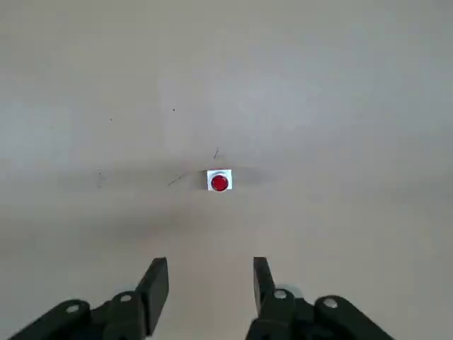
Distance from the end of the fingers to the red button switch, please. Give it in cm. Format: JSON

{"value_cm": 24.3}

